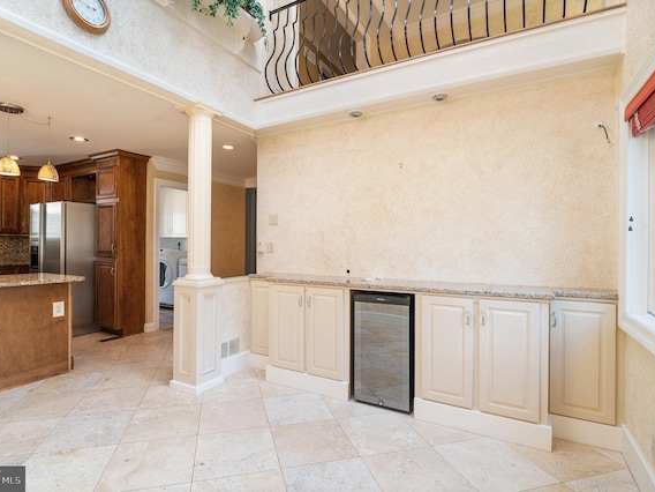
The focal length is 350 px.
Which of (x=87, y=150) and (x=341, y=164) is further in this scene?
(x=87, y=150)

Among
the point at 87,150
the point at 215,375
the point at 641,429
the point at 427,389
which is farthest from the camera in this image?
the point at 87,150

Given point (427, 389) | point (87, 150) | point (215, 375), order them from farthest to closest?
1. point (87, 150)
2. point (215, 375)
3. point (427, 389)

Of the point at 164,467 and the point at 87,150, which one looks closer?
the point at 164,467

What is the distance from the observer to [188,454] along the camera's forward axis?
205 centimetres

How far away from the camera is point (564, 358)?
233cm

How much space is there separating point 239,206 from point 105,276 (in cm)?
253

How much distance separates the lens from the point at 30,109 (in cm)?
303

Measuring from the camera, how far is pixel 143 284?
4889mm

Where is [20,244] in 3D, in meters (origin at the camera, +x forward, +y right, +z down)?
(5.76, -5.25, -0.03)

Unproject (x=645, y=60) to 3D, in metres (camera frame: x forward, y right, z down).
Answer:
(1.82, 1.60, -0.93)

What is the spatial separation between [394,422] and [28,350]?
10.7 ft

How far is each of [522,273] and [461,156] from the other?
3.35 feet

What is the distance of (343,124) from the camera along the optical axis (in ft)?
11.1

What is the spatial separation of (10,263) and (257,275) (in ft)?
16.0

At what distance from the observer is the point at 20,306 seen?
3.01 m

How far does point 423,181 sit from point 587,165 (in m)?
1.11

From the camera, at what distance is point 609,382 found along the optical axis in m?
2.24

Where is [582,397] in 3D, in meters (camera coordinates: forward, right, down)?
(2.31, 1.64, 0.97)

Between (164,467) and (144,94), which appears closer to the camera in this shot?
(164,467)

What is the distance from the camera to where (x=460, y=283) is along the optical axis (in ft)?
9.17

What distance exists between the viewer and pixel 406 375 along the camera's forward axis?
261 cm

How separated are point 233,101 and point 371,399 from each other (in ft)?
9.58
